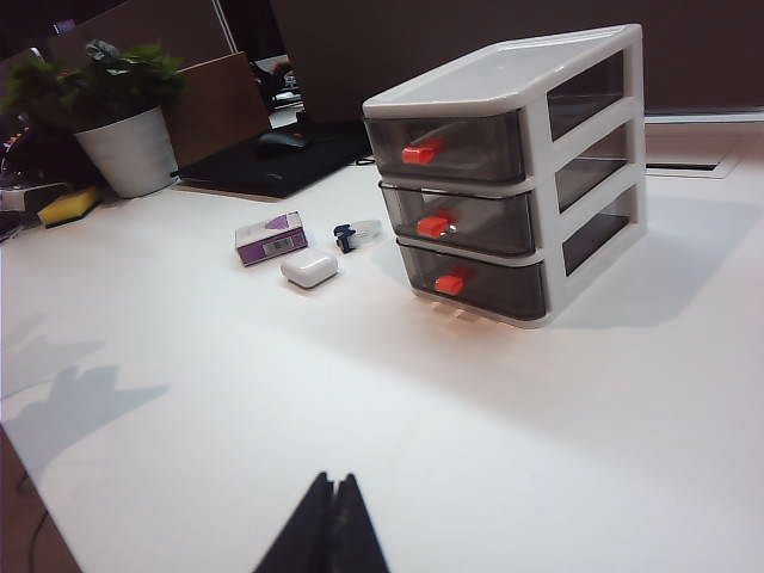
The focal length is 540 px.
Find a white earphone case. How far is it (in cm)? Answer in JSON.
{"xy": [310, 271], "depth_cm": 50.1}
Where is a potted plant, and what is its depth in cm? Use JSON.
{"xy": [119, 118], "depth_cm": 96.7}
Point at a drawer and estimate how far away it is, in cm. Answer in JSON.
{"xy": [515, 166], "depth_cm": 31.4}
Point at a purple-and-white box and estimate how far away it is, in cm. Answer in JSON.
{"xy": [269, 236], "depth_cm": 58.3}
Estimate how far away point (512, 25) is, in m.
0.708
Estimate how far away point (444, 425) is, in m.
0.311
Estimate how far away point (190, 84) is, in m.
1.076
